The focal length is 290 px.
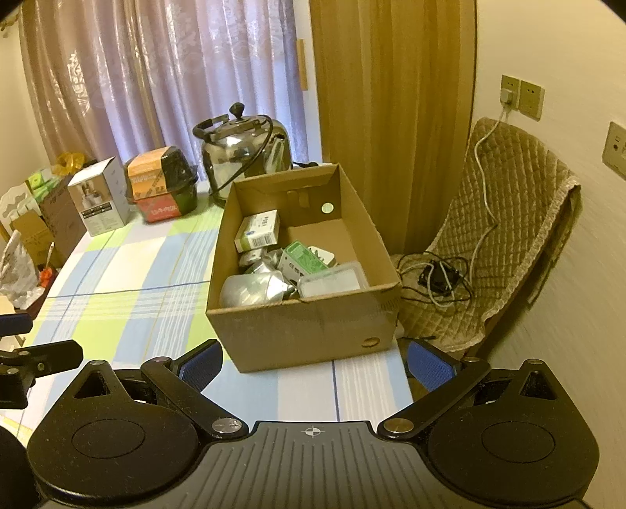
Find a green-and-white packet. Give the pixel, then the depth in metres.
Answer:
[303, 260], 0.402 metres

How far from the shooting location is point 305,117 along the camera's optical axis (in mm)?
1354

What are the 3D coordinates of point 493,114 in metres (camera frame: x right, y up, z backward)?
(0.527, 0.457, -0.644)

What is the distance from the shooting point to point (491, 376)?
7.6 cm

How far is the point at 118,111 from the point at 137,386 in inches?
73.72

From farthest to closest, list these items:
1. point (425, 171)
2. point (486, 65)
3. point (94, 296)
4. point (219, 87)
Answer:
point (219, 87) → point (425, 171) → point (486, 65) → point (94, 296)

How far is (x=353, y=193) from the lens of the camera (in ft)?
1.498

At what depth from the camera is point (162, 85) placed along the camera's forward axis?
4.070 feet

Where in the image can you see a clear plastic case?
[333,280]

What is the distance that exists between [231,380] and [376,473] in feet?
1.206

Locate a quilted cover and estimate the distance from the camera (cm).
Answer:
(497,234), 65.3 cm

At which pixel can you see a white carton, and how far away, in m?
[258,231], 0.496 m

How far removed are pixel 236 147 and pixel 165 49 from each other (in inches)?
48.53

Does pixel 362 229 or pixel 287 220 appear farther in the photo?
pixel 287 220

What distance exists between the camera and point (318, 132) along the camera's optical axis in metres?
0.807

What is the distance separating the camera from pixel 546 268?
0.543m

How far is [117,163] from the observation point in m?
0.671

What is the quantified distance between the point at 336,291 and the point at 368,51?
68.8 cm

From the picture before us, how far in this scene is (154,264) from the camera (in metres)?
0.575

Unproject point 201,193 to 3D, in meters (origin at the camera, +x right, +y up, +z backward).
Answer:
(-0.324, 0.228, -0.792)

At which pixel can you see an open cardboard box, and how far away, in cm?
[305,333], 33.0 cm

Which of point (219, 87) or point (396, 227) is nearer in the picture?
point (396, 227)
